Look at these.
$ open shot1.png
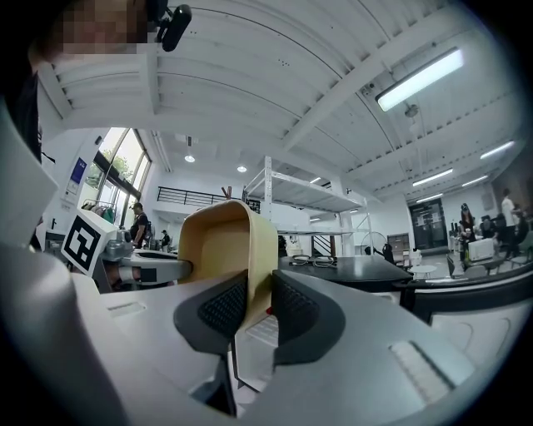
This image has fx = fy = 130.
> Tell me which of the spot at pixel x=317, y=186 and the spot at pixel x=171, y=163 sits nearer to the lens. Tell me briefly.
Looks like the spot at pixel x=317, y=186.
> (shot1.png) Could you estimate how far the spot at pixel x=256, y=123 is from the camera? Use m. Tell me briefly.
I'd say 1.61 m.
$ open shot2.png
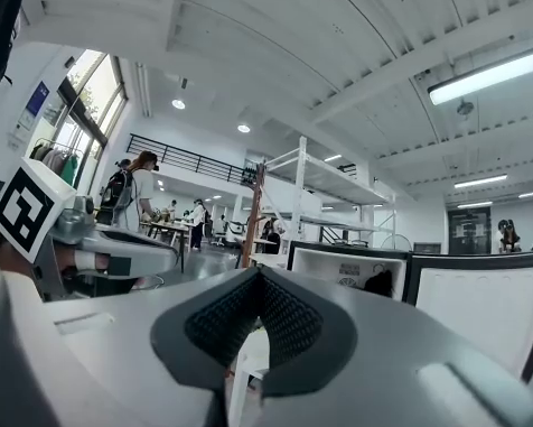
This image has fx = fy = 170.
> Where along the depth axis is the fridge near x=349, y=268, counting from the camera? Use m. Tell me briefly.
Around 0.71 m.
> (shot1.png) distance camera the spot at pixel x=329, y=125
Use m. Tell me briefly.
Close to 1.54 m.
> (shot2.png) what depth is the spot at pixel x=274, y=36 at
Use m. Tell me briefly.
Its depth is about 1.01 m.
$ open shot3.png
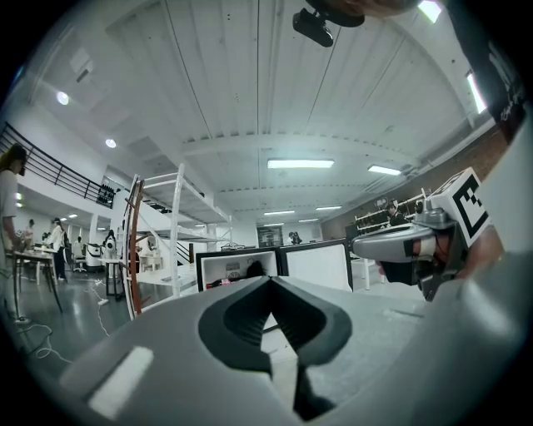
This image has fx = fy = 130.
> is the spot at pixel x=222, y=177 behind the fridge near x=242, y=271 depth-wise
yes
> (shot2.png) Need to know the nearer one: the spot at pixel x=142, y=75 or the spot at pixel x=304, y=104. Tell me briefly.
I'd say the spot at pixel x=304, y=104.
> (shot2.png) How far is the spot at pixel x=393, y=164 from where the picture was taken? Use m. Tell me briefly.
That's 2.85 m.
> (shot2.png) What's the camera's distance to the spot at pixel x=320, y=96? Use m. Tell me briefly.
1.70 m.
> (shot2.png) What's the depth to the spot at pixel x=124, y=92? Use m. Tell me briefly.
Somewhere near 3.80 m.
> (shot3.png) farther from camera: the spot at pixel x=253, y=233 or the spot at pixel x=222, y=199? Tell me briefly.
The spot at pixel x=253, y=233 is more distant.
